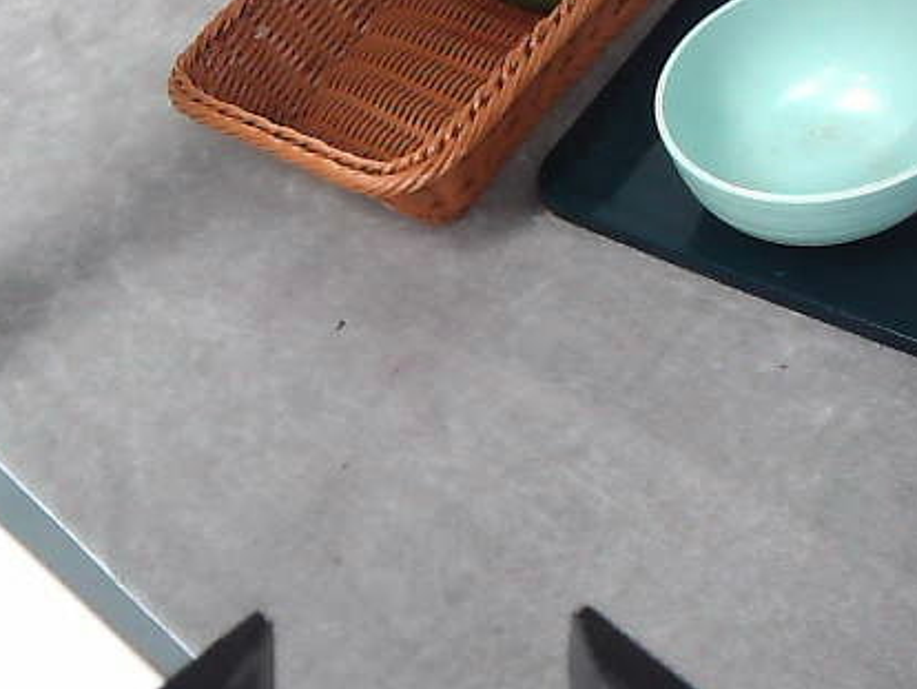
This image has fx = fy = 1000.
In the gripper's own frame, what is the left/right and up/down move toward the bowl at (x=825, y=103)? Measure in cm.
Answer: right: 17.1 cm, up: 3.8 cm
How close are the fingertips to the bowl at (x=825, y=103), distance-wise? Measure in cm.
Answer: 37.7 cm
